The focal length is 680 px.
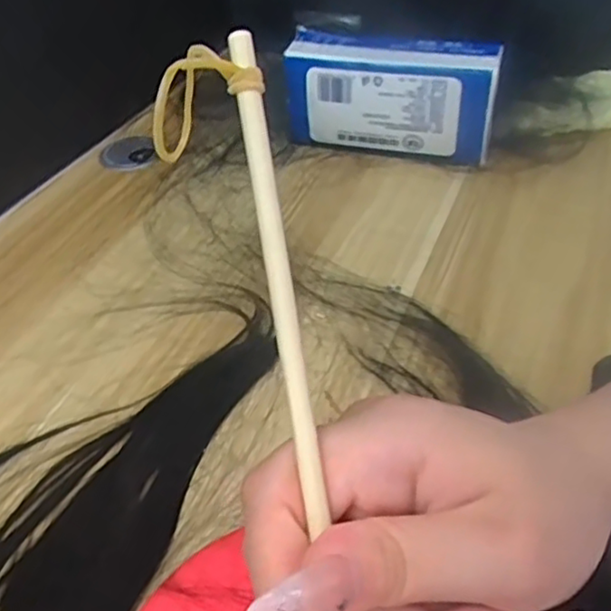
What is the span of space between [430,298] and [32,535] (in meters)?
0.285

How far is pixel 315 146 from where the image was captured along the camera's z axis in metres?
0.620

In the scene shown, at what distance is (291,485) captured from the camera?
0.164m

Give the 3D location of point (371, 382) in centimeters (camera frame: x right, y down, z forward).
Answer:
(4.0, 4.7, 41.6)

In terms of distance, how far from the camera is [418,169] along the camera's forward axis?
595 millimetres

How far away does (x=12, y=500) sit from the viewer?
14.33 inches

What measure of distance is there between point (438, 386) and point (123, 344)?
0.206 m

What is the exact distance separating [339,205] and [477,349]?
0.595 ft

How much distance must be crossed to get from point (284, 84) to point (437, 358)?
30.6 cm

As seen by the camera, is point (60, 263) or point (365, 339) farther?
point (60, 263)

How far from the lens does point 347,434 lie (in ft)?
0.565

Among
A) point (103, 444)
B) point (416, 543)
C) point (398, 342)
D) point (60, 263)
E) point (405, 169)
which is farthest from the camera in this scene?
point (405, 169)

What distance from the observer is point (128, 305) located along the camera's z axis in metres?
0.487

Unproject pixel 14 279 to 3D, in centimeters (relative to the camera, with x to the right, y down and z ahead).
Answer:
(-21.7, -2.0, 50.2)

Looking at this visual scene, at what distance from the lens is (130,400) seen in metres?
0.414

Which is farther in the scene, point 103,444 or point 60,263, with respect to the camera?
point 60,263

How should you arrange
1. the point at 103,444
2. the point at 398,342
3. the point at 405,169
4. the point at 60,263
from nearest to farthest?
1. the point at 103,444
2. the point at 398,342
3. the point at 60,263
4. the point at 405,169

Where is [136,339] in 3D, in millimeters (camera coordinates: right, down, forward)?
(-113, 23, 453)

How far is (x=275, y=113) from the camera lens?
621 millimetres

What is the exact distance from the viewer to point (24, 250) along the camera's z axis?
527 millimetres

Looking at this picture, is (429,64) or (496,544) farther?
(429,64)

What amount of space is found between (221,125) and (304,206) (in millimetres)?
161

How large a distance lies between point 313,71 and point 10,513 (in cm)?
41.0
